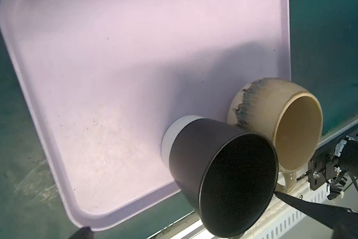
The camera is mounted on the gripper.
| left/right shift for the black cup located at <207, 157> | Left by 2 mm. |
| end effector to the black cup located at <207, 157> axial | 95 mm. |
